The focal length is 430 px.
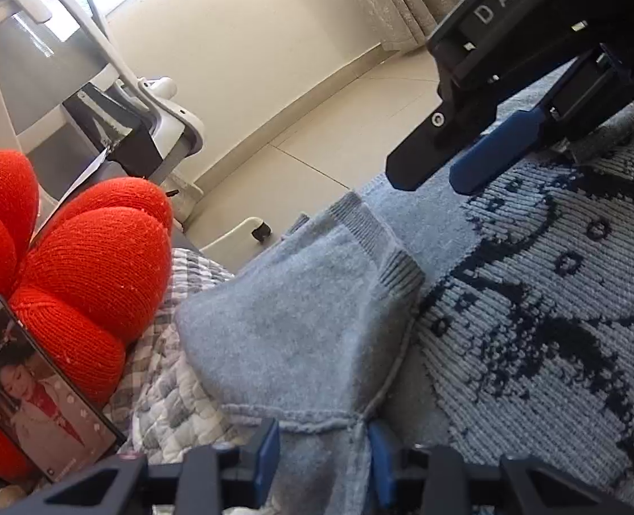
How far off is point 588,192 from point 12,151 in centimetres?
50.4

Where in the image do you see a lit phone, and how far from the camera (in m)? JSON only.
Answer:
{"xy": [35, 398], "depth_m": 0.248}

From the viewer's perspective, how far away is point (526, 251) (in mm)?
163

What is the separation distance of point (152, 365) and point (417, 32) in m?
2.03

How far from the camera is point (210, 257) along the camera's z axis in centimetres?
121.5

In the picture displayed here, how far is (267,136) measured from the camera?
2048mm

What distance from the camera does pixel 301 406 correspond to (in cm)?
15.8

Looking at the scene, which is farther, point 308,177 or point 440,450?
point 308,177

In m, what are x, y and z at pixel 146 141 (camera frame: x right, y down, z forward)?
(-0.363, -0.260, 0.847)

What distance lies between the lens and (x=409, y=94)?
60.92 inches

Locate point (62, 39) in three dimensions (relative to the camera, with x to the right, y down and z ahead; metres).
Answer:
(-0.542, -0.501, 0.717)

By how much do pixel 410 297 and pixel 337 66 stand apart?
2.12 metres

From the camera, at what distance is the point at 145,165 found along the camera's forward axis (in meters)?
0.84

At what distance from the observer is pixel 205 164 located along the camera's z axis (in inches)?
79.95

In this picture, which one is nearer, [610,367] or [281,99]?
[610,367]

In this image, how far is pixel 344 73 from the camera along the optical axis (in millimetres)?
2037

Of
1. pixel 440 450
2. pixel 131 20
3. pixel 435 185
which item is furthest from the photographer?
pixel 131 20

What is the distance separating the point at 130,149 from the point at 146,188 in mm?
480
